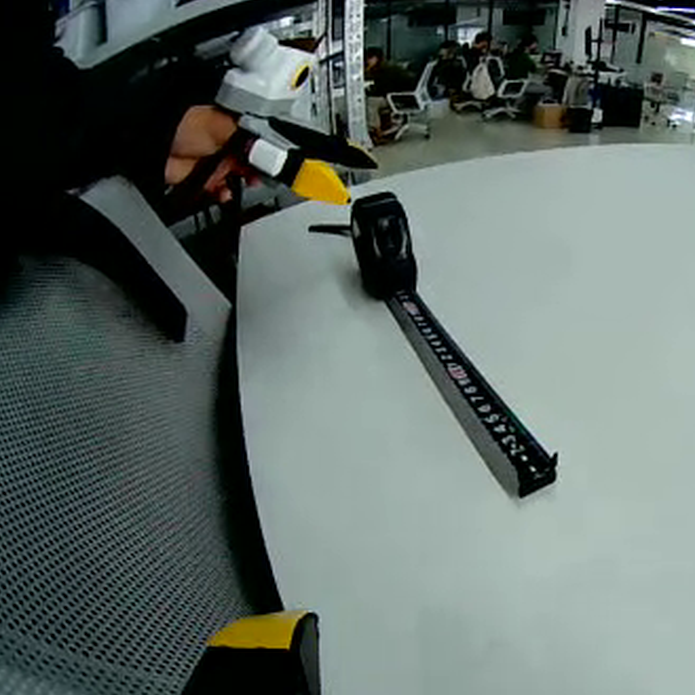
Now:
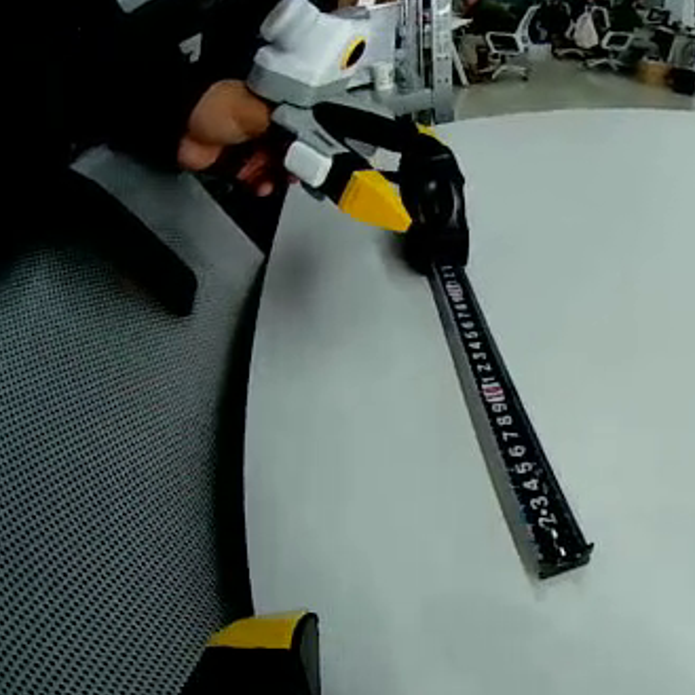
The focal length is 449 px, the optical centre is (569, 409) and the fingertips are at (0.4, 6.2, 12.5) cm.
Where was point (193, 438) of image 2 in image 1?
[199, 445]
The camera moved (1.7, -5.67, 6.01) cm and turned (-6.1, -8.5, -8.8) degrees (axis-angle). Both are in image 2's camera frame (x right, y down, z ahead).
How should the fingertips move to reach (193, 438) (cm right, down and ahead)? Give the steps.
Same point in image 1: (199, 445)
Lens distortion: significant, but it mostly cancels in the depth
With the camera's turn undone = (199, 445) rotated by (6.1, 8.5, 8.8) degrees = (301, 349)
Parallax in x = 301 - 193 = 108 px
Pixels from centre = 301 - 569 = -268 px
Depth = (focal length × move right - pixels from centre × move ahead) / parallax = (449 × 1.7 - (-268) × 6.01) / 108 = (763.3 - (-1610.68)) / 108 = 2373.98 / 108 = 22.0 cm
Right of the camera ≈ -25.1 cm
Down from the camera ≈ 1.9 cm
Offset = (right, down, depth) - fingertips = (-25.1, 1.9, 22.0) - (0.4, 6.2, 12.5) = (-25.5, -4.3, 9.5) cm
Between the fingers? no
